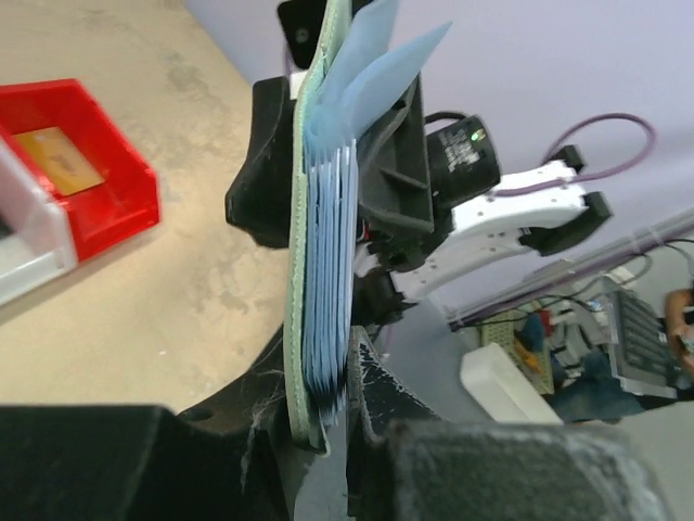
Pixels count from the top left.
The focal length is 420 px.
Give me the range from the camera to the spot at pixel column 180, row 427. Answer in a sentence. The distance from the camera to the spot at pixel column 180, row 427 is 3.7 cm.
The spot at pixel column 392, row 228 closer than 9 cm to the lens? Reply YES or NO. NO
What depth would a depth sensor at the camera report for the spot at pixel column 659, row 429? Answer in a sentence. The camera's distance to the spot at pixel column 659, row 429 comes out to 259.4 cm.
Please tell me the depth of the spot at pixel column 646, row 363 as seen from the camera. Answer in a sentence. Measured from the camera, the spot at pixel column 646, row 363 is 78.9 cm away.
